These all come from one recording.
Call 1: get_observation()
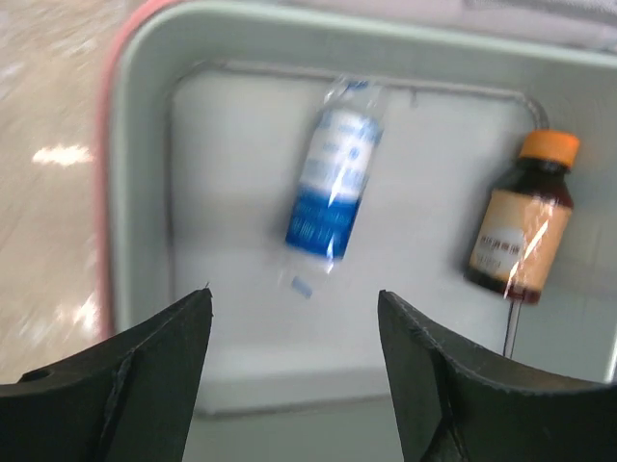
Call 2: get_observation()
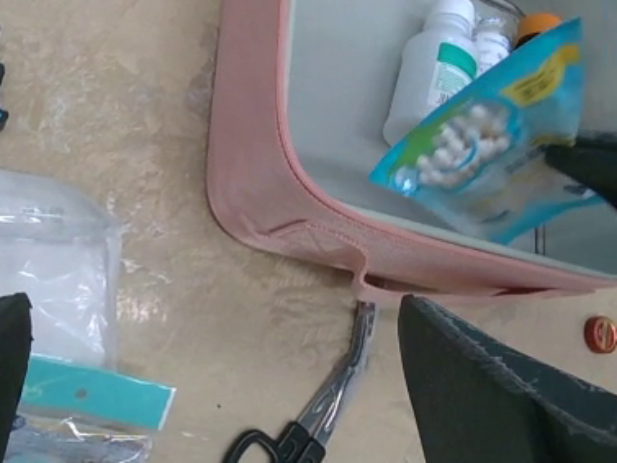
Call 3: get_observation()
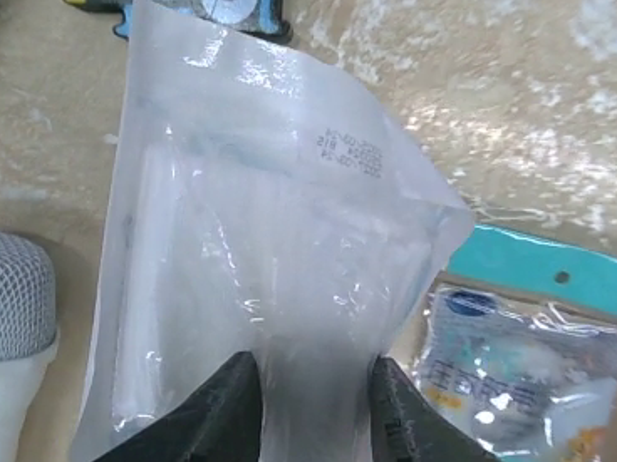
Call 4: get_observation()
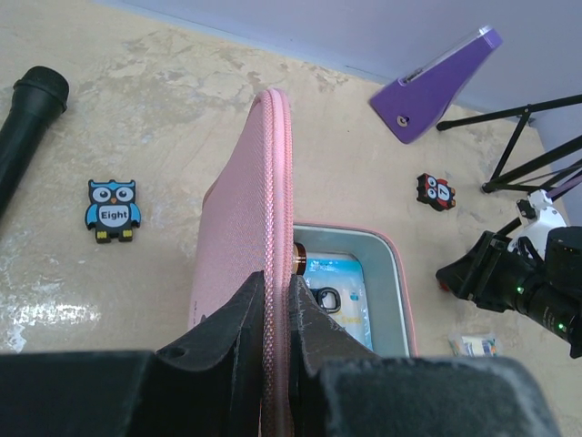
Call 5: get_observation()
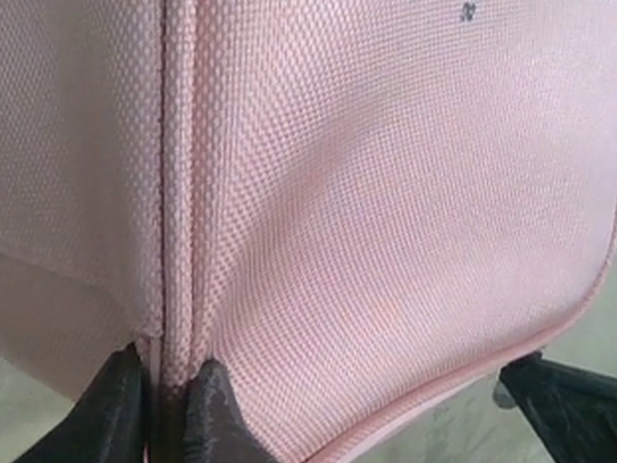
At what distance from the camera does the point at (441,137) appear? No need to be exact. It's 18 cm away.
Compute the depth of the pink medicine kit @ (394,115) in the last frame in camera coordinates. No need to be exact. 16 cm from the camera.
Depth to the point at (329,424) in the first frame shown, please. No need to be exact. It's 24 cm away.
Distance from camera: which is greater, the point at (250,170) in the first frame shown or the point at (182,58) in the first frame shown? The point at (250,170) in the first frame shown, by depth.
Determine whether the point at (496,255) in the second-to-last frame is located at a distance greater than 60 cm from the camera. No
